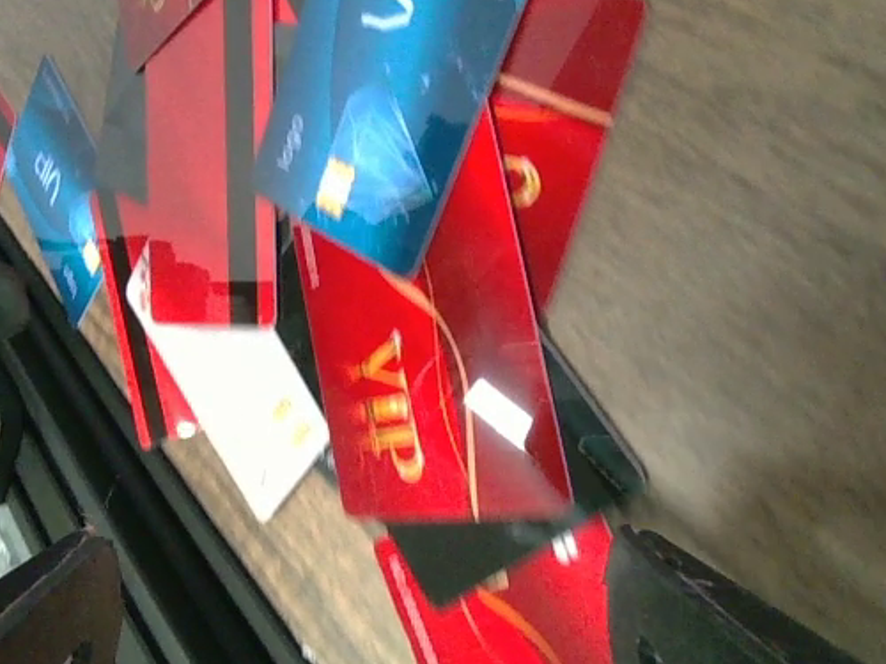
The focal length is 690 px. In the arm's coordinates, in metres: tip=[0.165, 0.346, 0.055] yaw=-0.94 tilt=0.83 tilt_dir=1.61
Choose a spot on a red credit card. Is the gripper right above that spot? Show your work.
Red credit card: at (438, 404)
Going straight down, the gripper lands at: (515, 512)
Offset right in the image ≈ -0.016 m
Offset up in the image ≈ 0.018 m
Image right, in the arm's axes = (cos(yaw), sin(yaw)) = (cos(-0.94), sin(-0.94)) = (0.590, -0.808)
Image up, in the arm's axes = (-sin(yaw), cos(yaw)) = (0.808, 0.590)
Move = offset right × image right + offset up × image up = -0.016 × (0.590, -0.808) + 0.018 × (0.808, 0.590) = (0.005, 0.024) m
Target = tip + move = (0.165, 0.346) + (0.005, 0.024) = (0.170, 0.370) m
Distance to move = √(0.005² + 0.024²) = 0.025 m
Lined up (within 0.02 m)? 0.025 ≥ 0.02, so no
